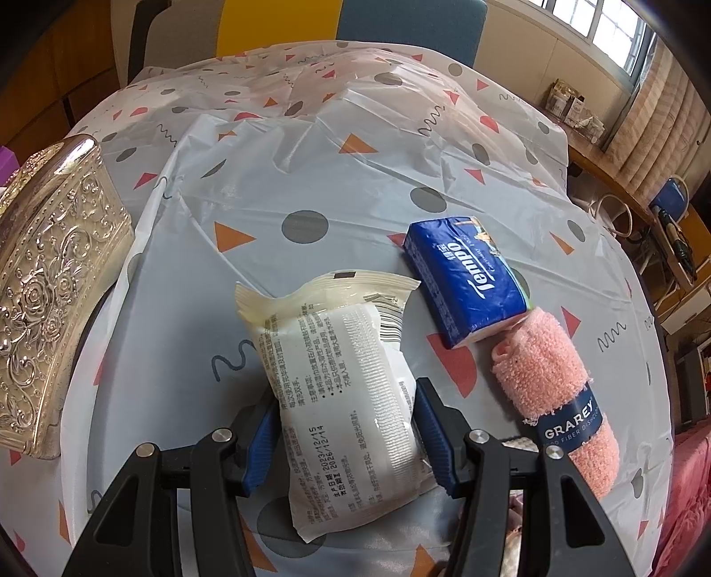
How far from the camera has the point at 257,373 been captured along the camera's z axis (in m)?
0.12

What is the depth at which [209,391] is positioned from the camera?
0.12 metres

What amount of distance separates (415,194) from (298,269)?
117 mm

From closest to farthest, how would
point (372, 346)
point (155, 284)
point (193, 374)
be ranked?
1. point (372, 346)
2. point (193, 374)
3. point (155, 284)

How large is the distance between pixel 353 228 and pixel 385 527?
174 mm

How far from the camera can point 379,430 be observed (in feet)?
0.28

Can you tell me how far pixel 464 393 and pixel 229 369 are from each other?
0.12 m

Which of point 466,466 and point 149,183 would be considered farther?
point 149,183

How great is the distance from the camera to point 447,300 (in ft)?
0.44

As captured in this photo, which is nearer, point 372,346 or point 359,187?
point 372,346

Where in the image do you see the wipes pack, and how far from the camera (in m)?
(342,400), 0.088 m

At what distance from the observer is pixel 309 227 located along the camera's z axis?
0.17 metres

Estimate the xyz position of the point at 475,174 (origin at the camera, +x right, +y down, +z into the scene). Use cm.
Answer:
(12.9, -13.9, 23.2)

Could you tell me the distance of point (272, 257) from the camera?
0.520 feet

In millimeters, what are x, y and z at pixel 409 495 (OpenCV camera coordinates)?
(23, 70, 84)

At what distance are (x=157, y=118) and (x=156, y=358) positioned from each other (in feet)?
1.36

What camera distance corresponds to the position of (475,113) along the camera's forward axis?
25.8cm

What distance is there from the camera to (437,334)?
0.478 ft
